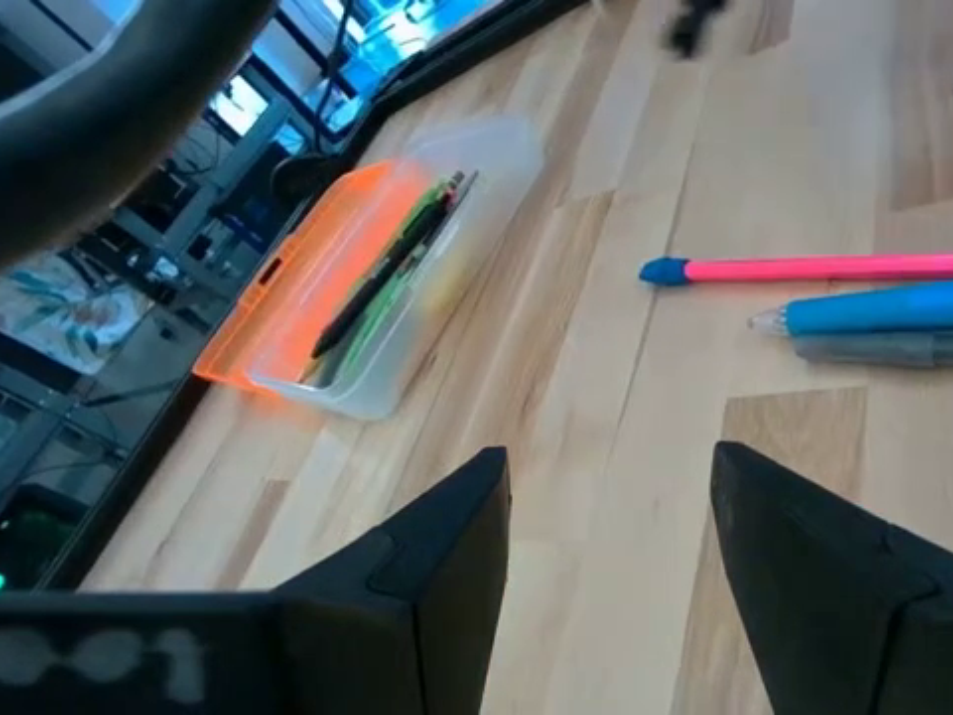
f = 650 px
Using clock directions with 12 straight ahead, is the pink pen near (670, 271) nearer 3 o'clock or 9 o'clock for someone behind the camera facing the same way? 3 o'clock
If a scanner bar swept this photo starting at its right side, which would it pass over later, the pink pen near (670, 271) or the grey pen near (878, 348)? the pink pen
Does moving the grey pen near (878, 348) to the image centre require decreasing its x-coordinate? yes
